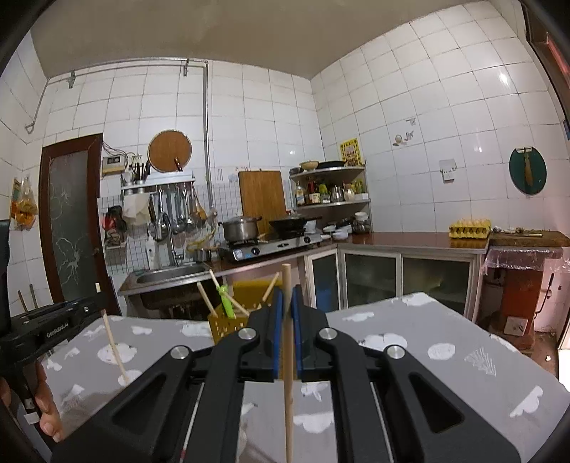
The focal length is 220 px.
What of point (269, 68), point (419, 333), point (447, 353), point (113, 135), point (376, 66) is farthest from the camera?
point (269, 68)

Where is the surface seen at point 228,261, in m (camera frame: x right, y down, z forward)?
(-0.384, 0.184, 1.423)

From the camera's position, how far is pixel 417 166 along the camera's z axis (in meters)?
1.54

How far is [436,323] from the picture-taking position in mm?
385

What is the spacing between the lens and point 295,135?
220.7cm

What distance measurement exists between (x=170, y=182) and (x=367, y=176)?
1.76 meters

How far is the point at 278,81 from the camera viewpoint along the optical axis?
2.08m

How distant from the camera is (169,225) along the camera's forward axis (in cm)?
143.0

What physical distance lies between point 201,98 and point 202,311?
5.982ft

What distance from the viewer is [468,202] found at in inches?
47.84

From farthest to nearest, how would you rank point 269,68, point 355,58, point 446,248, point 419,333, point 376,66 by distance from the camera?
point 269,68 > point 355,58 > point 376,66 > point 446,248 > point 419,333

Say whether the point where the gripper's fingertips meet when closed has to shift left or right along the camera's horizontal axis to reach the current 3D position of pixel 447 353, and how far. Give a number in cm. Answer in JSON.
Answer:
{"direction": "right", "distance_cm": 29.9}

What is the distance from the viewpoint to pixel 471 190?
3.859ft

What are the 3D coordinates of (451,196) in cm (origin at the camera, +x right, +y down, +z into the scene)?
(128.9, -28.9, 133.1)

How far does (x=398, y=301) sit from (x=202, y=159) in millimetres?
1731

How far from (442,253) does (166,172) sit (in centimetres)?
197.1

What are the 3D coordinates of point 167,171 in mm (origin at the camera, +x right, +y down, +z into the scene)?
(-933, -493, 1507)

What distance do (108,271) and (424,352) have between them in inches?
74.00

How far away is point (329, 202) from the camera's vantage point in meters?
1.98

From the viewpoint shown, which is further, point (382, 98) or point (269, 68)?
point (269, 68)

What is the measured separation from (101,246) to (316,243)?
1.71 metres

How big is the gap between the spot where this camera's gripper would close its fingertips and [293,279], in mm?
1452

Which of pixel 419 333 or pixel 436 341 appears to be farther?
pixel 419 333

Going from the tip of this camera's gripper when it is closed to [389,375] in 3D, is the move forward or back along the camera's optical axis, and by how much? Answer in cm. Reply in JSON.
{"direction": "back", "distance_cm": 7.5}

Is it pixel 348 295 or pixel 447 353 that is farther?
pixel 348 295

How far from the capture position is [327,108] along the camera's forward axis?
87.83 inches

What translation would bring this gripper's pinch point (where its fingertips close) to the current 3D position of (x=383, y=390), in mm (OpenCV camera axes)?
(31, 15, -76)
